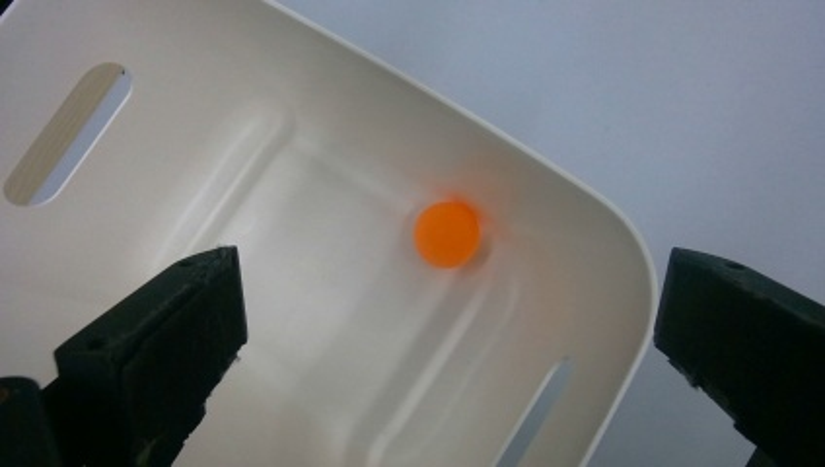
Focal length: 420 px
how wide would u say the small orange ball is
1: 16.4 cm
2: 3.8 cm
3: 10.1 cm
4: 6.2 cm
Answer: 2
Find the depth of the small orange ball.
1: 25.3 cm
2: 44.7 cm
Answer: 1
